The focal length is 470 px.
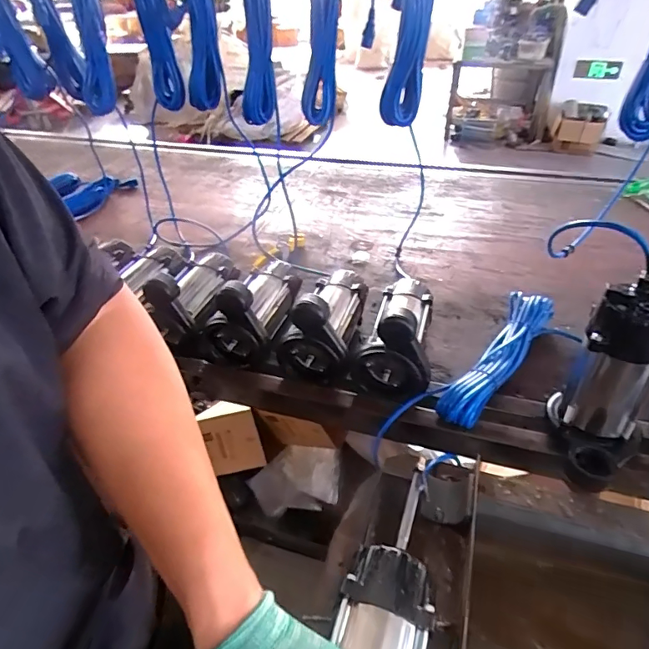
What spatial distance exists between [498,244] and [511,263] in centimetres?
9.9

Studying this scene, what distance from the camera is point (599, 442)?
60.9 cm

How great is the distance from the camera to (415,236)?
1155mm

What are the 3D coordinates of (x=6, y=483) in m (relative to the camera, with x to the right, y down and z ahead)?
(-0.161, 0.080, 0.235)

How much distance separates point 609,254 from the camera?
1057 millimetres

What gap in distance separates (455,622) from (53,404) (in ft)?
1.434

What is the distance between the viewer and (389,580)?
17.01 inches

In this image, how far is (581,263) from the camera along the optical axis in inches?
40.19

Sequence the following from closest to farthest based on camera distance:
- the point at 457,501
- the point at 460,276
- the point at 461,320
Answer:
the point at 457,501 → the point at 461,320 → the point at 460,276

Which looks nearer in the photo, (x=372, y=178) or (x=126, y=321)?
(x=126, y=321)

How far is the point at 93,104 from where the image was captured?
103.6 cm

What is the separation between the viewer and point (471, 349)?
0.821 meters

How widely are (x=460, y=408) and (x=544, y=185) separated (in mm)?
1008

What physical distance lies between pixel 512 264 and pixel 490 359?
0.381 metres

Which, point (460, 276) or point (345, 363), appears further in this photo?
point (460, 276)

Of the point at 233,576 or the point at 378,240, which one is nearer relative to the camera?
the point at 233,576

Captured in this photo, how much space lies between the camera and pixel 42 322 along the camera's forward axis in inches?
10.92

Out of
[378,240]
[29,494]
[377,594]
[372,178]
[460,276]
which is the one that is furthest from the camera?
[372,178]

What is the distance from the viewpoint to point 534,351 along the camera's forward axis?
83.4cm

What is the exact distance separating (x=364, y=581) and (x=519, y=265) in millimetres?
800

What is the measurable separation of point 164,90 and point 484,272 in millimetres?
779

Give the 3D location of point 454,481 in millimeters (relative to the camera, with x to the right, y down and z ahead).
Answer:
(169, 204, 604)

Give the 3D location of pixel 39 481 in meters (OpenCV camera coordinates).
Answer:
(-0.156, 0.086, 0.255)
